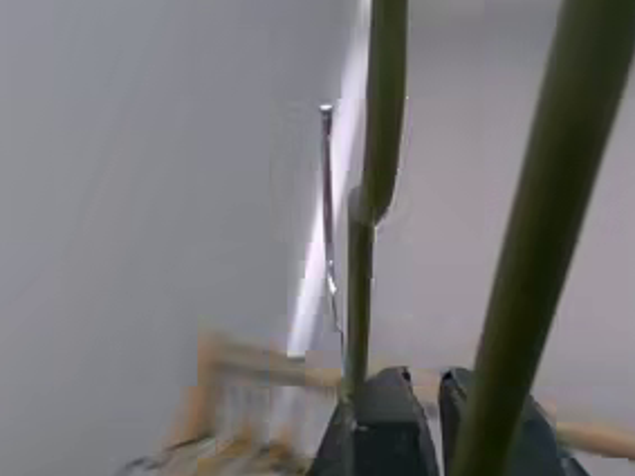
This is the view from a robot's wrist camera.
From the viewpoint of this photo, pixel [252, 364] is 897 mm away.
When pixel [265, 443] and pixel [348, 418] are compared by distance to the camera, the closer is pixel [348, 418].
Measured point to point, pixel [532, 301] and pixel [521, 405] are 9 mm apart.
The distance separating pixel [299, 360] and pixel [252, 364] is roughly 52 mm.
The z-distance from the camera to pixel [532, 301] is 60 mm.
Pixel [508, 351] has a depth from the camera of 62 mm.
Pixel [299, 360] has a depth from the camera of 879 mm.
